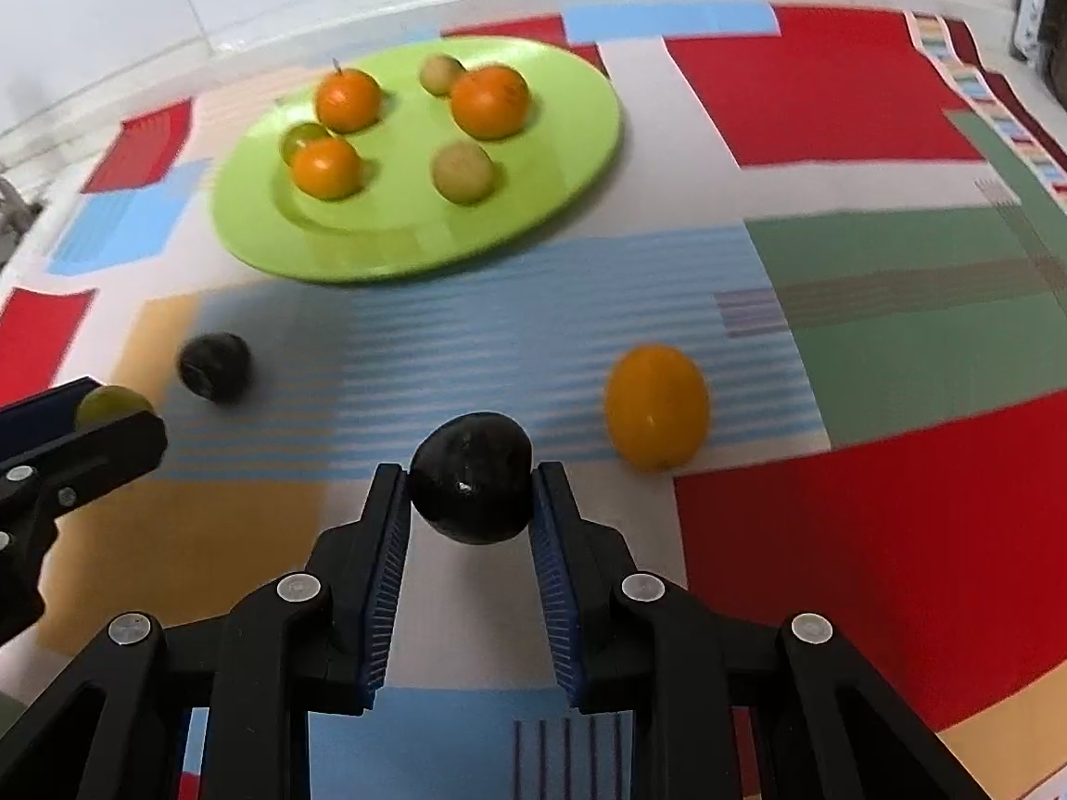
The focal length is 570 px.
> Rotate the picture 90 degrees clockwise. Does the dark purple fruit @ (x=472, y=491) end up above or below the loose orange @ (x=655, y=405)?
above
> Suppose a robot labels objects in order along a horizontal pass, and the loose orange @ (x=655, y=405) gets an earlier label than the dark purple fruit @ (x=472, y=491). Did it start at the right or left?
right
